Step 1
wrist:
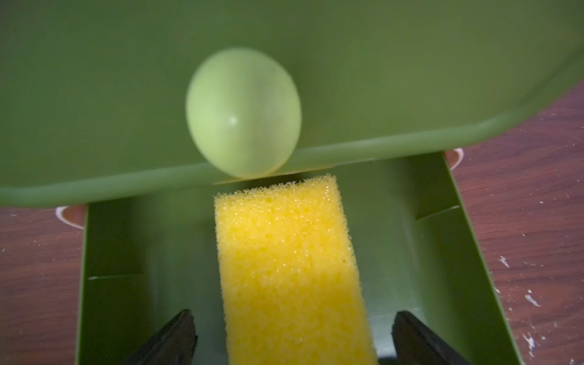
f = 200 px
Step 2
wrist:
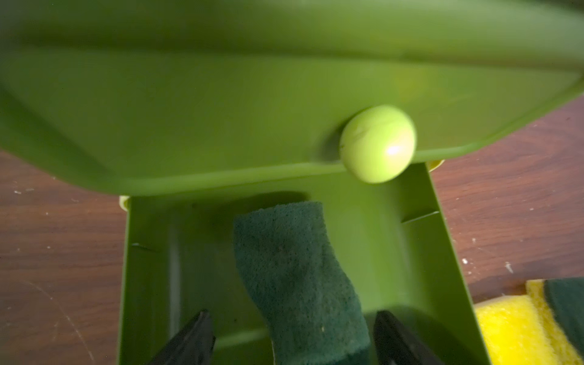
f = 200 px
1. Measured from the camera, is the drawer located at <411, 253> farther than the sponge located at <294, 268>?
Yes.
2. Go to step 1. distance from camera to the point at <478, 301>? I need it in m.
Roughly 0.110 metres from the viewpoint.
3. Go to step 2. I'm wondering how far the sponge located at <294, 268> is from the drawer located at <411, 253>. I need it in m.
Roughly 0.107 metres.
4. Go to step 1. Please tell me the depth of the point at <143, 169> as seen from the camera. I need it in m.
0.065 metres, roughly.
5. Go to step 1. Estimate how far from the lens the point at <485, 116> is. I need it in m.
Roughly 0.073 metres.
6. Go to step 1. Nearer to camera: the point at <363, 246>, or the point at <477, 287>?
The point at <477, 287> is nearer the lens.
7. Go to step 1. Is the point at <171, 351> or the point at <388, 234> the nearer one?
The point at <171, 351> is nearer the lens.
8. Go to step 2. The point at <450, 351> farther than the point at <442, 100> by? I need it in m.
The point at <450, 351> sits 0.073 metres further back.
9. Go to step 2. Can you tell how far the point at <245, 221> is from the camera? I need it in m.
That's 0.132 metres.
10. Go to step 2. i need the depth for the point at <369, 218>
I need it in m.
Maybe 0.181 metres.
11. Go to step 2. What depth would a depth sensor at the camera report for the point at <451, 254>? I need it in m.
0.141 metres, roughly.
